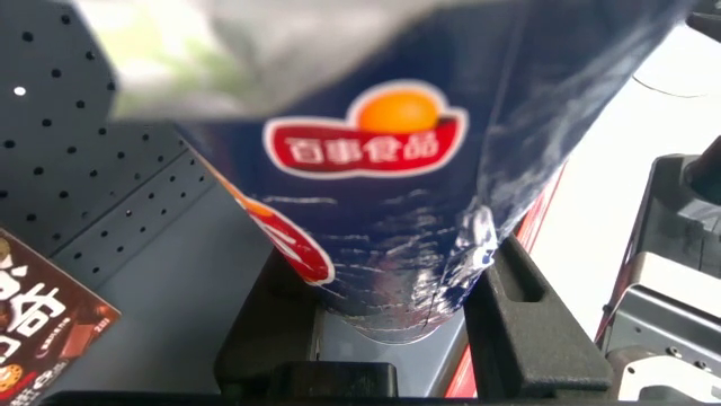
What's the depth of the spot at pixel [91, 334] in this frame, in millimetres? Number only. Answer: 291
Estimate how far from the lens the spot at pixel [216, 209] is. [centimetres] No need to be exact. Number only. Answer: 38
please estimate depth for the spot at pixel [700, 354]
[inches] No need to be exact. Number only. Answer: 15
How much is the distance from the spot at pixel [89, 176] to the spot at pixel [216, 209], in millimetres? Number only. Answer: 113
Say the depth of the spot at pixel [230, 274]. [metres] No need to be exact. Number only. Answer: 0.33
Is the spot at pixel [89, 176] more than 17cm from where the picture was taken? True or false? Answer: True.
